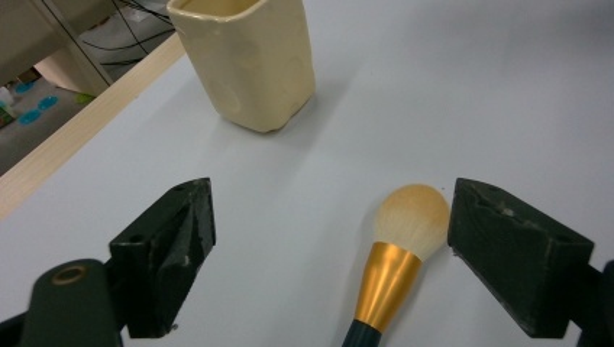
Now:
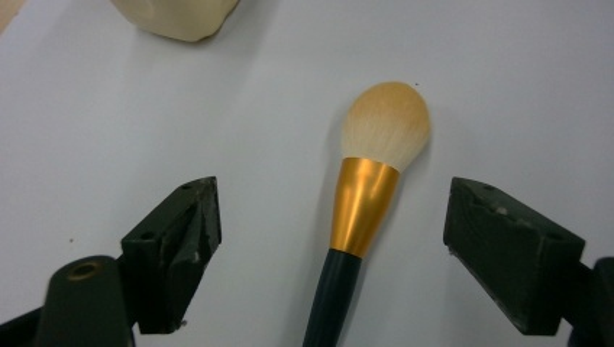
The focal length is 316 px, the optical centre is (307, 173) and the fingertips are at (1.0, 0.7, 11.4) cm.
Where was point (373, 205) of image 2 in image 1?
[396, 287]
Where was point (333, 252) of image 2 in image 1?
[356, 323]
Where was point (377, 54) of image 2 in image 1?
[411, 159]
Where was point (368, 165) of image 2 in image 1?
[394, 250]
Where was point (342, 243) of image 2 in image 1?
[365, 316]
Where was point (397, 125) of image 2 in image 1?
[422, 220]
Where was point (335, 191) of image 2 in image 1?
[363, 269]
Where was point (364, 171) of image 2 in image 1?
[390, 255]
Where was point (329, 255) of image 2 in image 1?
[352, 325]
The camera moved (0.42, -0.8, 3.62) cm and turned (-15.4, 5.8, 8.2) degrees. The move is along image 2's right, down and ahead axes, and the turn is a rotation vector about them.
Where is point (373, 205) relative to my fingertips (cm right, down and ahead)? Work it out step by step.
Same point in image 1: (396, 287)
Lens distortion: small
Without the rotation = (396, 287) rotated by (15.4, -5.8, -8.2) degrees = (367, 186)
Disparity in y = 186 − 205 = -19 px
Pixels from centre = 186 − 173 = 13 px
Depth = (focal length × move down − pixels from centre × move ahead) ÷ disparity = (316 × (-0.8) − 13 × 3.62) ÷ (-19) = (-252.8 − 47.06) ÷ (-19) = -299.86 ÷ (-19) = 15.8 cm
Right of the camera = (x − centre x) × depth ÷ focal length = (373 − 307) × 15.8 ÷ 316 = 3.3 cm
Down from the camera = (y − centre y) × depth ÷ focal length = (205 − 173) × 15.8 ÷ 316 = 1.6 cm
Offset = (right, down, depth) − fingertips = (3.3, 1.6, 15.8) − (1.0, 0.7, 11.4) = (2.3, 0.9, 4.4) cm
Would closing now pinch that exact spot? no
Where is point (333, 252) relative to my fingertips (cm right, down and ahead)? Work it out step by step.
Same point in image 1: (356, 323)
Lens distortion: small
Without the rotation = (356, 323) rotated by (15.4, -5.8, -8.2) degrees = (334, 222)
Disparity in y = 222 − 252 = -30 px
Pixels from centre = 222 − 173 = 49 px
Depth = (focal length × move down − pixels from centre × move ahead) ÷ disparity = (316 × (-0.8) − 49 × 3.62) ÷ (-30) = (-252.8 − 177.38) ÷ (-30) = -430.18 ÷ (-30) = 14.3 cm
Right of the camera = (x − centre x) × depth ÷ focal length = (333 − 307) × 14.3 ÷ 316 = 1.2 cm
Down from the camera = (y − centre y) × depth ÷ focal length = (252 − 173) × 14.3 ÷ 316 = 3.6 cm
Offset = (right, down, depth) − fingertips = (1.2, 3.6, 14.3) − (1.0, 0.7, 11.4) = (0.2, 2.9, 2.9) cm
Would closing now pinch that exact spot? no
